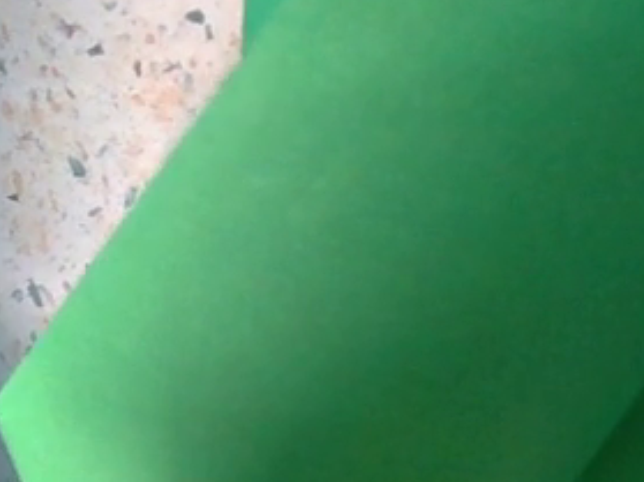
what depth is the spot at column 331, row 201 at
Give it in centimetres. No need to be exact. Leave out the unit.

8

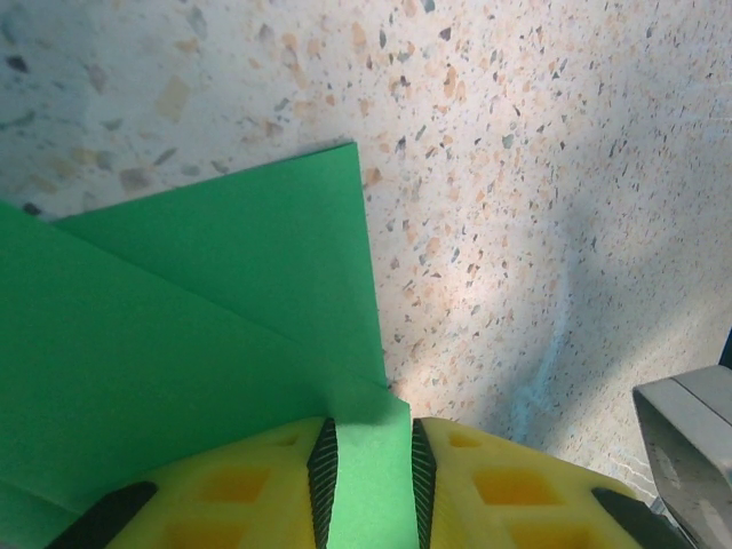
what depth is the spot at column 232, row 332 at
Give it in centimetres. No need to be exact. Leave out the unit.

7

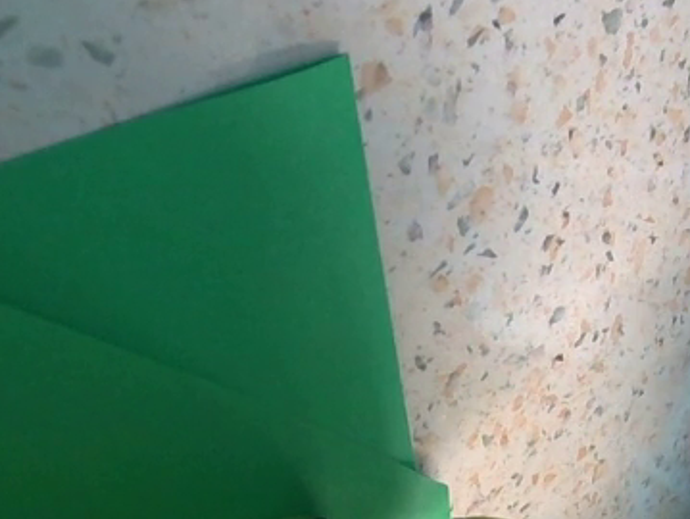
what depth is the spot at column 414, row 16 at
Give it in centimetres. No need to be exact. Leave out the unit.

8

